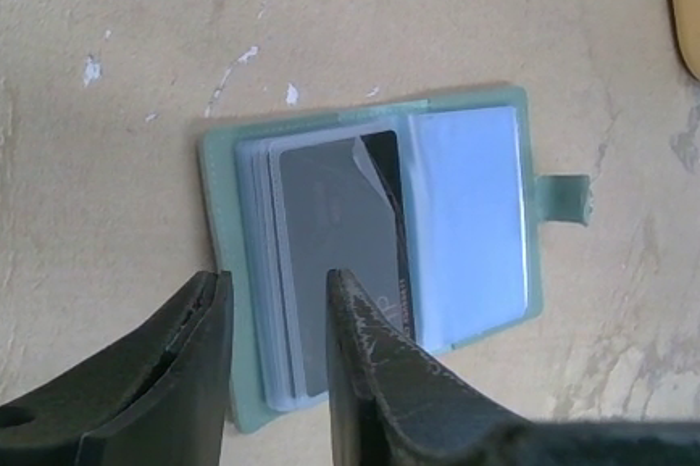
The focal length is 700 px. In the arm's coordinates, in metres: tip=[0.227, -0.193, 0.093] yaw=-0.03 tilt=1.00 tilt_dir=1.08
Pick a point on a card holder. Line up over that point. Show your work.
Card holder: pixel (391, 191)
Where the gripper would land: (136, 253)
Offset right in the picture ≈ 0.090 m
Offset up in the picture ≈ 0.021 m
Picture right, in the arm's axes = (cos(yaw), sin(yaw)) = (cos(-0.03), sin(-0.03)) = (1.000, -0.030)
Picture up, in the arm's axes = (-sin(yaw), cos(yaw)) = (0.030, 1.000)
Move = offset right * picture right + offset up * picture up = 0.090 * (1.000, -0.030) + 0.021 * (0.030, 1.000) = (0.091, 0.018) m
Goal = tip + move = (0.227, -0.193) + (0.091, 0.018) = (0.318, -0.175) m
Distance to move = sqrt(0.091^2 + 0.018^2) = 0.093 m
Lined up before moving (within 0.02 m)? 0.093 >= 0.02, so no
